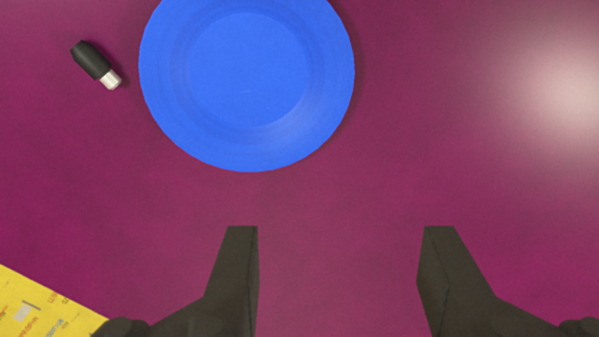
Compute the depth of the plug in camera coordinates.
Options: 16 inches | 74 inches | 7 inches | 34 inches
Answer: 16 inches
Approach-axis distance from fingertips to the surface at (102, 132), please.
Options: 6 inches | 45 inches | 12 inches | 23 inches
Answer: 12 inches
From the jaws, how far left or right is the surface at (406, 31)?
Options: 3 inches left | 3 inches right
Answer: 3 inches right
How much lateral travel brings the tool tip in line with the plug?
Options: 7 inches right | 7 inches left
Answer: 7 inches left
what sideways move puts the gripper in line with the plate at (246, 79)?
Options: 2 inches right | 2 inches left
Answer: 2 inches left
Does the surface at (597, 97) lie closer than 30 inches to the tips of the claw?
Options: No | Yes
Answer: Yes
